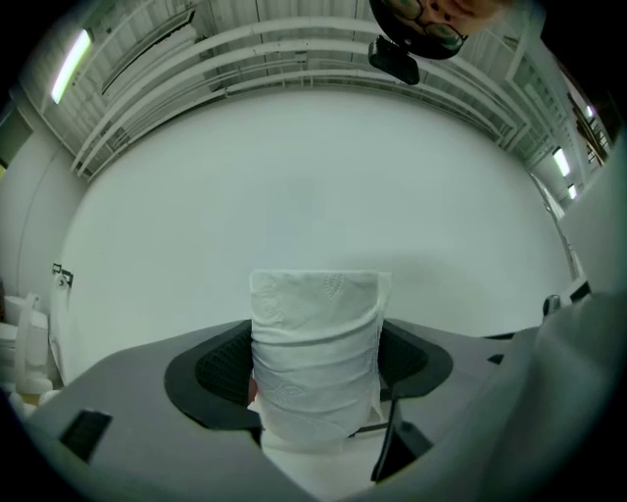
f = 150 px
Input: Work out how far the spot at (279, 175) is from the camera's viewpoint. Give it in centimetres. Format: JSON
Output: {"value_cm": 38.4}
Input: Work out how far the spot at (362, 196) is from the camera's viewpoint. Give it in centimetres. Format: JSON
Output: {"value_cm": 34.8}
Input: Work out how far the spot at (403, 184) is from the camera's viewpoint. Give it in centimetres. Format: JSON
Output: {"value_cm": 35.5}
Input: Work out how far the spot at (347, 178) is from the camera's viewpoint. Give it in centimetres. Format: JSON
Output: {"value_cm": 36.9}
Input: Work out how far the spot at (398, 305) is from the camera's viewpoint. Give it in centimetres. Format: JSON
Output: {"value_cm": 25.3}
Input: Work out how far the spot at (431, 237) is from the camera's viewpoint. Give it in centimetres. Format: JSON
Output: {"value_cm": 30.4}
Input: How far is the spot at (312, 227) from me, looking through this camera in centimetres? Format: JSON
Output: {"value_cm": 31.8}
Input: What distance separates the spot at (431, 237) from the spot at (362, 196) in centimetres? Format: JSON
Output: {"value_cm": 19.8}
